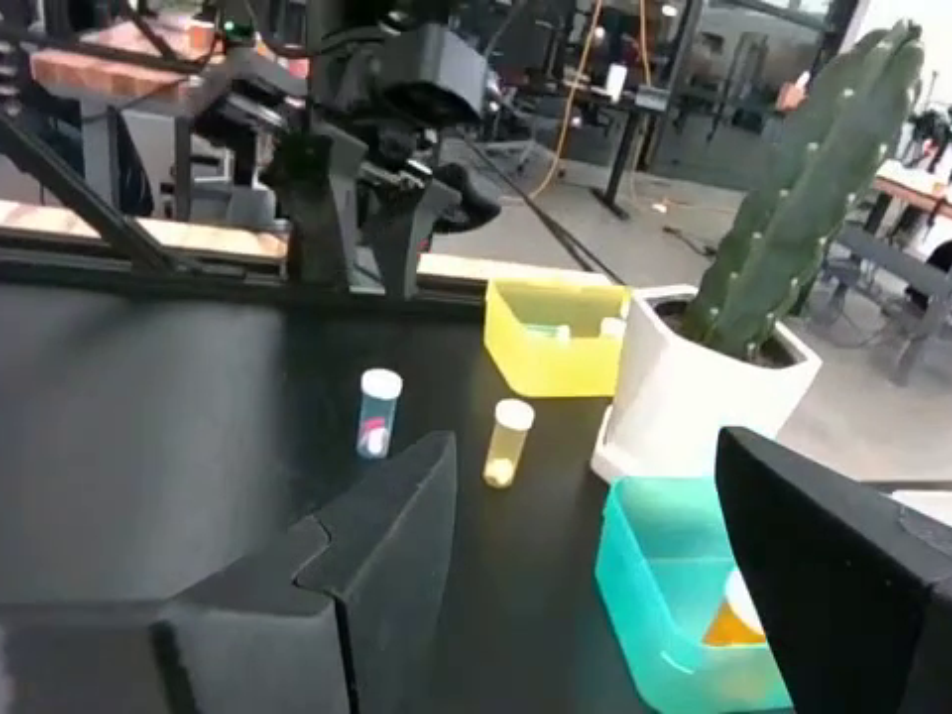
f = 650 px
To center the teal bin at column 665, row 556 on the gripper's axis, what sideways and vertical motion is required?
Right 7.5 cm and down 22.7 cm.
Tool tip moves 60 cm along its heading. Still short of the teal bin at column 665, row 556 afterwards? Reply YES or NO.
NO.
